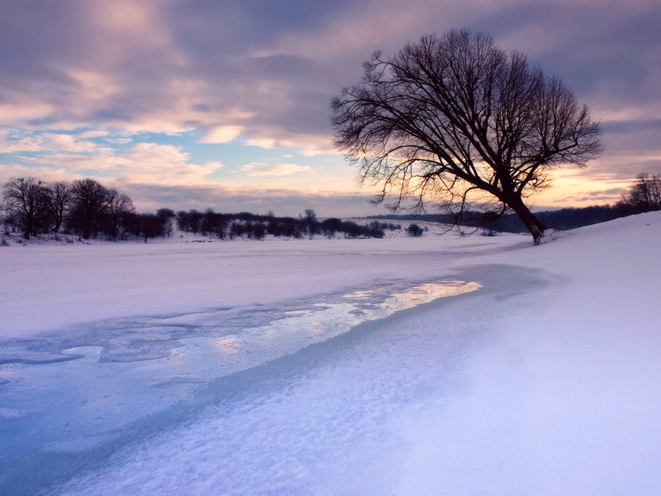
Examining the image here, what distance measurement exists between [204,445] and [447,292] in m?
6.67

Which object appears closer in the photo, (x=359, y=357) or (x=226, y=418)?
(x=226, y=418)

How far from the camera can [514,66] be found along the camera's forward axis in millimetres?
16928

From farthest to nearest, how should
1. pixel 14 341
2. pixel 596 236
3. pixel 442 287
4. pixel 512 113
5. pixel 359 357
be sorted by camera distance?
pixel 512 113 > pixel 596 236 > pixel 442 287 > pixel 14 341 > pixel 359 357

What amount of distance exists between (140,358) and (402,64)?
16.2 meters

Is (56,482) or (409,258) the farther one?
(409,258)

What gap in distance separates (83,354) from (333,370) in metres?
3.32

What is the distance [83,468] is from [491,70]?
61.1 ft

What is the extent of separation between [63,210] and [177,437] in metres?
71.3

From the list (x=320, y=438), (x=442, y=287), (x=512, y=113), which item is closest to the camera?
(x=320, y=438)

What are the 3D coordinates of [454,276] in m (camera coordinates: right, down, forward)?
(3.40, 0.79, 11.20)

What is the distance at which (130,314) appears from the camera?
7.58m

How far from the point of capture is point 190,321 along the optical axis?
682 centimetres

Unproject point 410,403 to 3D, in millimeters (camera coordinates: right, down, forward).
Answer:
(654, 1275, 3347)

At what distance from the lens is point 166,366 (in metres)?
4.68

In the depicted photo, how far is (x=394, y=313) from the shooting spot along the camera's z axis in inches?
270

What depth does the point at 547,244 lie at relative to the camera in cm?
1500

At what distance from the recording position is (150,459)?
2.75 meters

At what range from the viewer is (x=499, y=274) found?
1069 centimetres

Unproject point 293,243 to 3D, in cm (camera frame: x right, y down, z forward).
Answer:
(-392, -50, 4333)

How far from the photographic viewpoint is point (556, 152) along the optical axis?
53.7 feet

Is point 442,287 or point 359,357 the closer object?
point 359,357

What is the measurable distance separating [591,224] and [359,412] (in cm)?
1861
